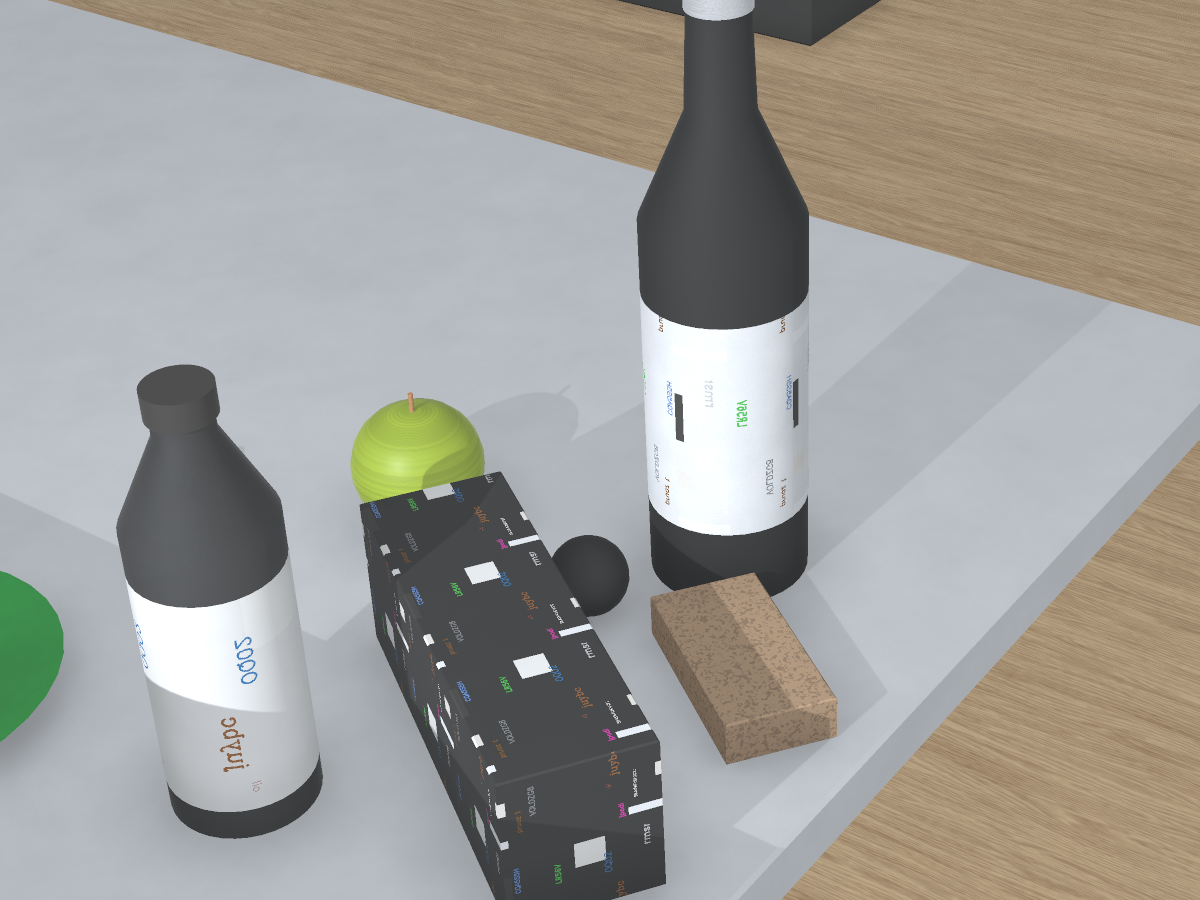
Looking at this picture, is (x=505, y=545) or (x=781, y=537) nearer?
(x=505, y=545)

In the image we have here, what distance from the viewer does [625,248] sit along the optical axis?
53.92 inches

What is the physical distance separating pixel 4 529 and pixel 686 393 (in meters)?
0.374

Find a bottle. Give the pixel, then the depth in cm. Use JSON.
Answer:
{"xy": [725, 326], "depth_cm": 98.6}

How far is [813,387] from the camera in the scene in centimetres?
122.7

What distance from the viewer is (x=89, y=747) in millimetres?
1004

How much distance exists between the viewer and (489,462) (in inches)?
46.46

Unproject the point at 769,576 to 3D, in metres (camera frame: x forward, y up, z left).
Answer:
(1.065, -0.060, -0.080)

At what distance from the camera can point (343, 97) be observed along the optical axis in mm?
1574

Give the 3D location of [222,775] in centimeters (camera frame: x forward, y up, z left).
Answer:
(93.0, -13.4, 15.5)

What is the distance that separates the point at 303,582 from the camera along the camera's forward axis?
3.607 ft

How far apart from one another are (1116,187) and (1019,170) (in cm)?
13.0

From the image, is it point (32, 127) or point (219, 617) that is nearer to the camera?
point (219, 617)

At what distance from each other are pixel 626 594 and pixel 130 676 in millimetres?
235

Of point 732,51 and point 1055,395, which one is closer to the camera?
point 732,51

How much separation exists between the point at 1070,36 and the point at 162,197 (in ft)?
7.042

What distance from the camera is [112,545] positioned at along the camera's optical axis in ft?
3.718

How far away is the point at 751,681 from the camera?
985 millimetres
